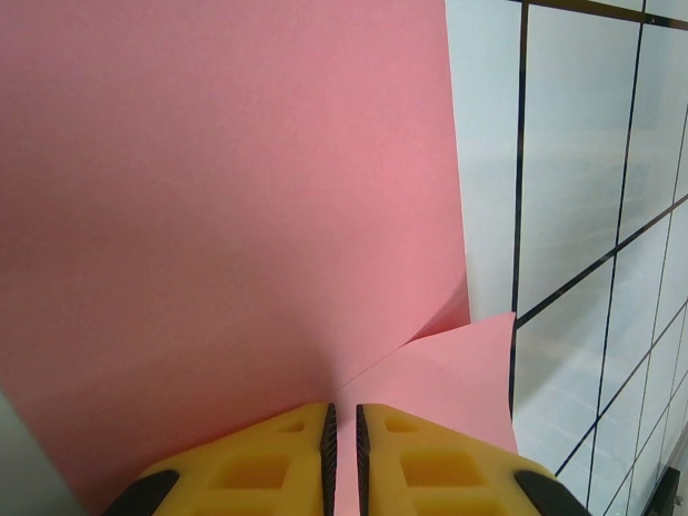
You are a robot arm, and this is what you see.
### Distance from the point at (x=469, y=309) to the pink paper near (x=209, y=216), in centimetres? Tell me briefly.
Approximately 8.5cm.

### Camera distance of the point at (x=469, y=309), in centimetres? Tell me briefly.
12.8cm from the camera.

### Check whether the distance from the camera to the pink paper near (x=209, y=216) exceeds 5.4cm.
yes

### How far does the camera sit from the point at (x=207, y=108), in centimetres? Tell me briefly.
Approximately 6.5cm.

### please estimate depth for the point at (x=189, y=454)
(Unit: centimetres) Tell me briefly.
It's roughly 6.8cm from the lens.

